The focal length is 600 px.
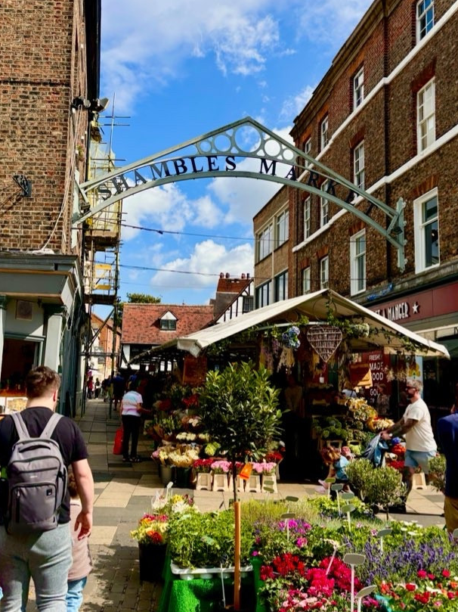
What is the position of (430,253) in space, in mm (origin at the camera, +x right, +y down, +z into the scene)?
(4999, -1314, 15000)

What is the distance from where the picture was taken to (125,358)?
4273cm

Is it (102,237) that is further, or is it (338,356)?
(102,237)

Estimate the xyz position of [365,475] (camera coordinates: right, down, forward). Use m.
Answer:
(1.56, 1.94, 6.93)

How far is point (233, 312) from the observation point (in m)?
38.9

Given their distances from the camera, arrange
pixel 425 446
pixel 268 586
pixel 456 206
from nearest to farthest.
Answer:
pixel 268 586 < pixel 425 446 < pixel 456 206

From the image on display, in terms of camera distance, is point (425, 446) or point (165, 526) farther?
point (425, 446)

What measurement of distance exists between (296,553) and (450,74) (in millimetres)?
13100

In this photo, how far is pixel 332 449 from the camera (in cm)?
978

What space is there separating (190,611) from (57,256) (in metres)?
8.10

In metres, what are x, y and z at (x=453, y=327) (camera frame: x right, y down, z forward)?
(4.96, 0.48, 13.33)

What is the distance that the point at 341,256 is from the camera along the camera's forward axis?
2050cm

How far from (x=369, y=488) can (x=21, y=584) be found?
448cm

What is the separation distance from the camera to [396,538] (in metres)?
4.54

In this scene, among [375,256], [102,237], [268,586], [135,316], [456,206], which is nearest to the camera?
[268,586]

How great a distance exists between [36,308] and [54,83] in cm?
438

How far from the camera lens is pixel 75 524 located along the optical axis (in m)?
4.03

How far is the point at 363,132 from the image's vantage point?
1910cm

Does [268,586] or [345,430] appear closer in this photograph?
[268,586]

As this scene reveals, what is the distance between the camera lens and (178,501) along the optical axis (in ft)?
19.6

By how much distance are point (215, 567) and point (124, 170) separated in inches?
414

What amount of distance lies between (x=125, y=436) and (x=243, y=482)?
392 cm

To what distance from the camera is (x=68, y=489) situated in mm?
3537
